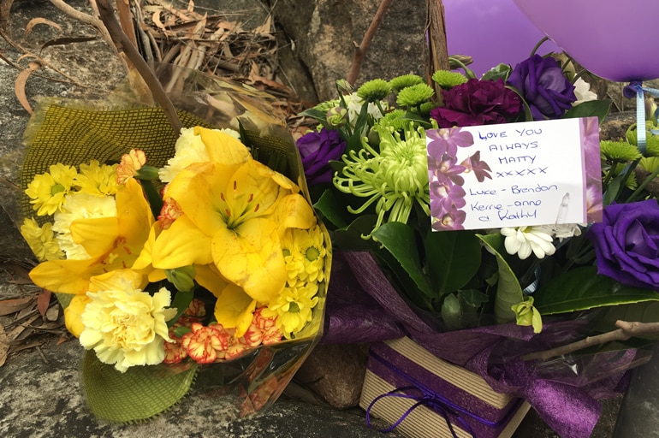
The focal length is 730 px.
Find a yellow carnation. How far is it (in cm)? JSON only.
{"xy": [126, 322], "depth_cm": 61.5}
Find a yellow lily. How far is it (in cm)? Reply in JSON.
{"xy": [233, 224], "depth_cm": 67.0}
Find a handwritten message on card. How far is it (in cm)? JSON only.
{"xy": [515, 174], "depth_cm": 61.9}
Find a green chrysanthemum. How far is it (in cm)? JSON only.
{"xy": [388, 174], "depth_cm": 64.1}
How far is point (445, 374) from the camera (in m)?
0.761
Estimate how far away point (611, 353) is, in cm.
71.5
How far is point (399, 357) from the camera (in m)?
0.806
